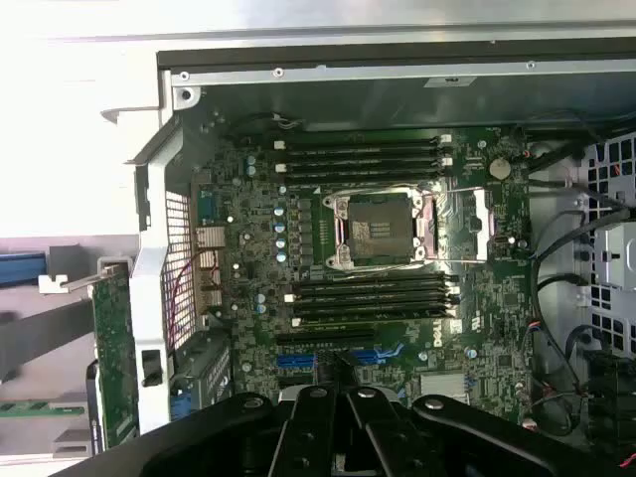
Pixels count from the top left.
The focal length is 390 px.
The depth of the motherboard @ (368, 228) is 36 centimetres.
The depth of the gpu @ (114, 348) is 31 centimetres.
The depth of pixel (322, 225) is 36 centimetres.
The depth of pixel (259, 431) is 10 centimetres.
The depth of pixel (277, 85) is 22 centimetres.
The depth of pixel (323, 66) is 21 centimetres.
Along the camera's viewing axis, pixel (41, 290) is 25 centimetres out.
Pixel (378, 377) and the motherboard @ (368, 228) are 14 centimetres apart.
